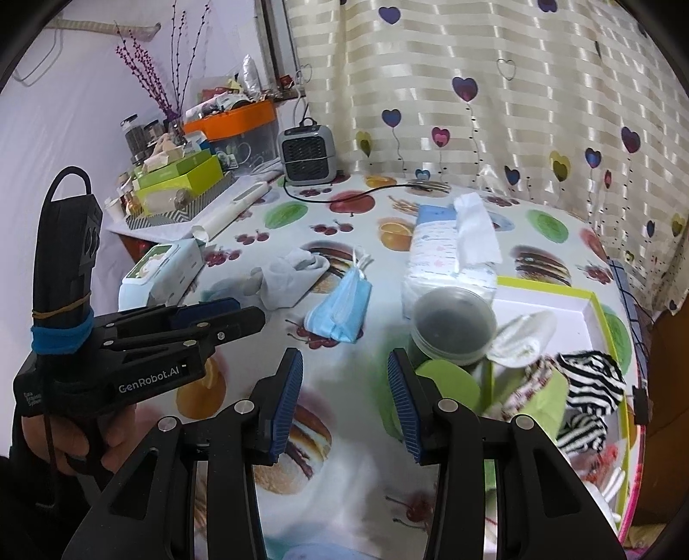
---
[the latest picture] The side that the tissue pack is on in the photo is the right.
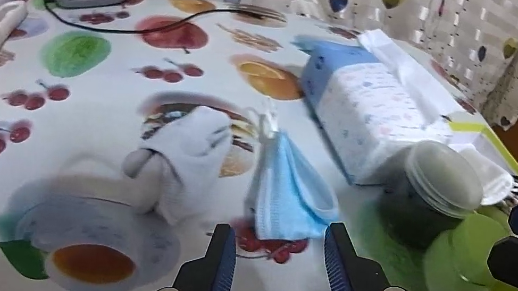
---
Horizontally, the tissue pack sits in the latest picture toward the right.
